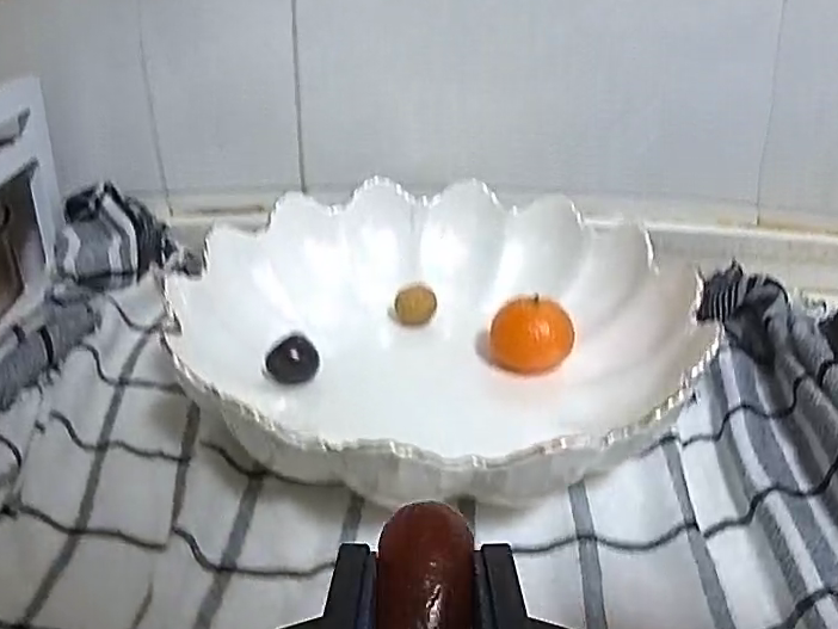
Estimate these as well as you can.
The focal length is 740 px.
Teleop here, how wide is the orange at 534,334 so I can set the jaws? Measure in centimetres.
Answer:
I'd put it at 4.6 cm.
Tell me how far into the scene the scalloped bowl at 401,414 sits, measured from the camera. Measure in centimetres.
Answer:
Around 38.2 cm.
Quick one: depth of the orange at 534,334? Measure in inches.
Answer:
Somewhere near 15.6 in.
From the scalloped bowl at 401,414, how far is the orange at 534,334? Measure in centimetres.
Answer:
8.5 cm
